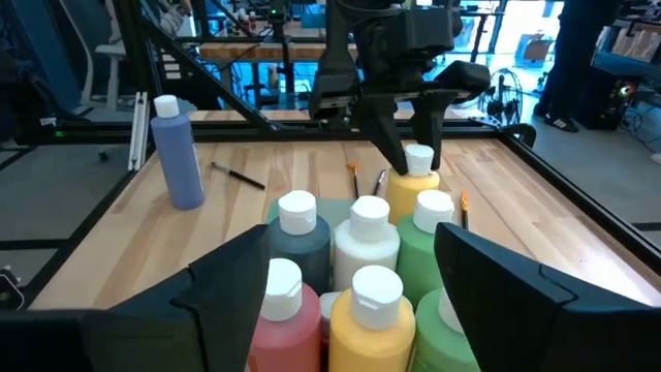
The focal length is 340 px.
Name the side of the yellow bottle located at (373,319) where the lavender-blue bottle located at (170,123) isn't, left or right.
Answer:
Right
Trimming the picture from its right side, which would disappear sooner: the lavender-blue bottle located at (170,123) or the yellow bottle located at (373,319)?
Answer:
The yellow bottle
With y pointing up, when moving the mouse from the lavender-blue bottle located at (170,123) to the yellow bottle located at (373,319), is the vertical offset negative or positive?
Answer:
Negative
